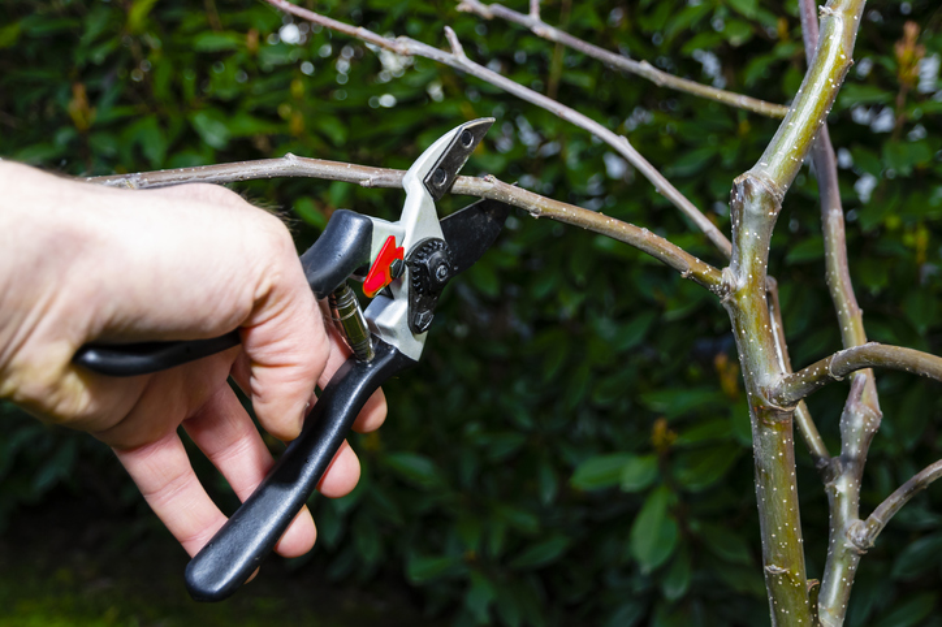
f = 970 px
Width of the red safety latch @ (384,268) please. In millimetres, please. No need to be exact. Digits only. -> 11
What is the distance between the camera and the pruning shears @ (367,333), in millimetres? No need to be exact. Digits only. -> 372
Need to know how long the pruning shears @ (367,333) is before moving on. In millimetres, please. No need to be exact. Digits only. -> 212
